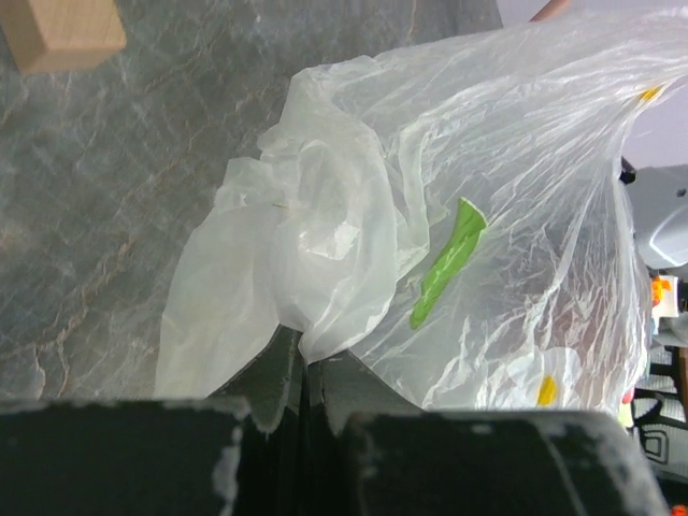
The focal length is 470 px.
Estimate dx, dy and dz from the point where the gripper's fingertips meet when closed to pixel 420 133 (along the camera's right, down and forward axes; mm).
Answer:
(41, -67, 33)

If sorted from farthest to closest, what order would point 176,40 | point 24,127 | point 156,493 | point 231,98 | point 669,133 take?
point 669,133, point 231,98, point 176,40, point 24,127, point 156,493

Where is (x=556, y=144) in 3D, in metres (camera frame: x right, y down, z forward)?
(0.087, -0.047, 0.197)

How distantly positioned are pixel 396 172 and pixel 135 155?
11.5cm

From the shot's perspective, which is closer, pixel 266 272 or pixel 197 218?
pixel 266 272

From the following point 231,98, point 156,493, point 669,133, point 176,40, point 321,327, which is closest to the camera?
point 156,493

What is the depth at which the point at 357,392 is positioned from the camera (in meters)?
0.082

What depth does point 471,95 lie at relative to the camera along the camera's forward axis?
0.191 meters

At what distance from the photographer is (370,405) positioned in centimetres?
7.6

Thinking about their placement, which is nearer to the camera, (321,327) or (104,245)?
(321,327)

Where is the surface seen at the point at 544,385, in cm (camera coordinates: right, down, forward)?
(7.1, 4.6, 17.0)

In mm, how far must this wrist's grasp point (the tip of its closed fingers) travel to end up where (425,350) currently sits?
44

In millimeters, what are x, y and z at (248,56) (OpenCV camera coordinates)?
(-53, -111, 253)

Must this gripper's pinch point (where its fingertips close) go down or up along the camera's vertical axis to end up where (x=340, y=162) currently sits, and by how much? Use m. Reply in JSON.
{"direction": "up", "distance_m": 0.048}

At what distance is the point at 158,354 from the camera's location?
0.671 feet

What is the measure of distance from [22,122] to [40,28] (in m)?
0.038

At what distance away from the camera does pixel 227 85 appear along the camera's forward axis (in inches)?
9.49

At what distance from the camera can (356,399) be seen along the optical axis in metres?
0.079

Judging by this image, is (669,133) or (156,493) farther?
(669,133)

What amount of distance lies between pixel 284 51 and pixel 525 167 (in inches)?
6.37

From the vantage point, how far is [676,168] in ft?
1.076

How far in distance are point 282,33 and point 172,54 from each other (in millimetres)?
82

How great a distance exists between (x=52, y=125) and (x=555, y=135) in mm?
202

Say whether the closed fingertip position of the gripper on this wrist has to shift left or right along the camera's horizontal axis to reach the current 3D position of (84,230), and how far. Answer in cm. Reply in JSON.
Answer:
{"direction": "left", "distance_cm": 9.4}

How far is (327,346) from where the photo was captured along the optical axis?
10.9 centimetres

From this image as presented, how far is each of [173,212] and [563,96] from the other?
17.7 cm

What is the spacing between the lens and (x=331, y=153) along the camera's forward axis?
0.482ft
